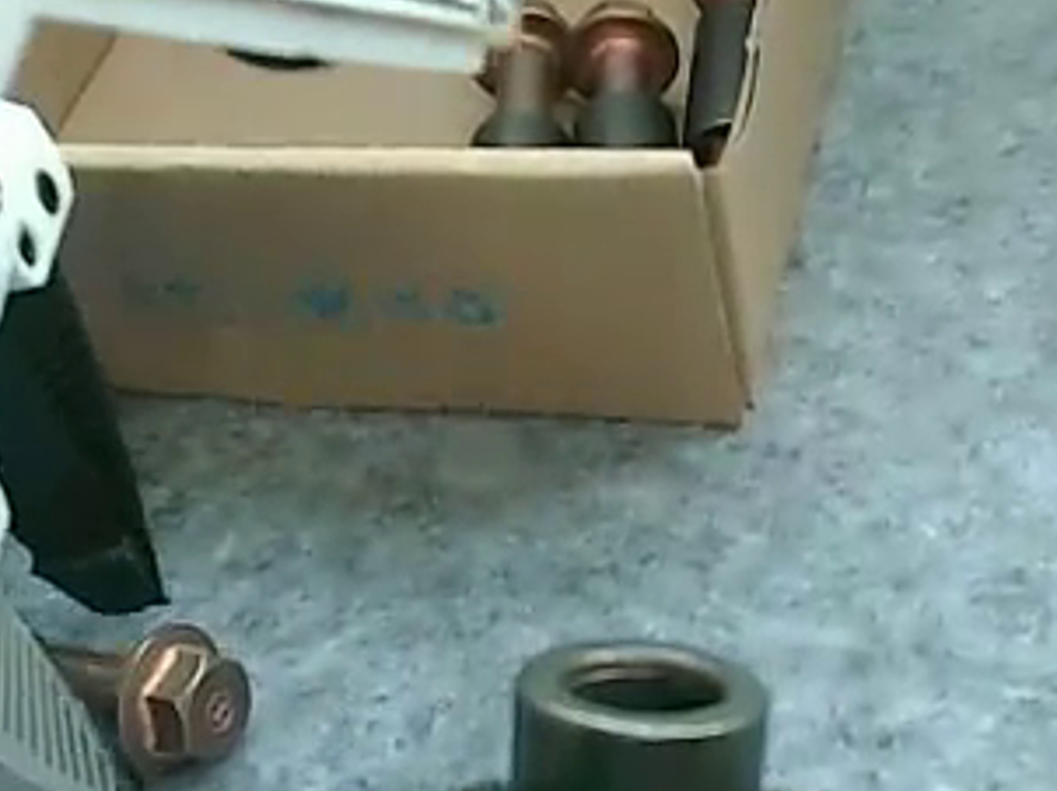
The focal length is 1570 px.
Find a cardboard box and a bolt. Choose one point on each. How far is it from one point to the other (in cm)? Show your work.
Cardboard box: at (299, 239), depth ≈ 22.5 cm
Bolt: at (173, 694), depth ≈ 21.0 cm
Offset across the image ≈ 6.5 cm
Depth offset = 22.5 - 21.0 = 1.5 cm
Distance = √(offset across the image² + depth offset²) = √(6.5² + 1.5²) = 6.7 cm
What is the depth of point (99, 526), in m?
0.225
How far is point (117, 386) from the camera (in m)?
0.266
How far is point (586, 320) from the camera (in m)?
0.229
